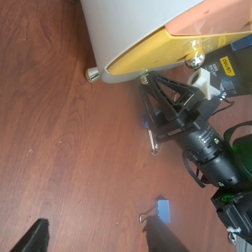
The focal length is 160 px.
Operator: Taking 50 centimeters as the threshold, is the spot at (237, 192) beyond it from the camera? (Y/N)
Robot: N.
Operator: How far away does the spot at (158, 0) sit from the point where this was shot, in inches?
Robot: 5 inches.
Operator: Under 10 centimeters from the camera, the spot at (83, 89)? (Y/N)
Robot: N.
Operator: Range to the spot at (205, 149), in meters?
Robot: 0.27 meters.
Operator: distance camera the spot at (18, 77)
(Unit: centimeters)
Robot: 20 centimeters.
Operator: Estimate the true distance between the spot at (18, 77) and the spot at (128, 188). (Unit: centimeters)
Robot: 27 centimeters.
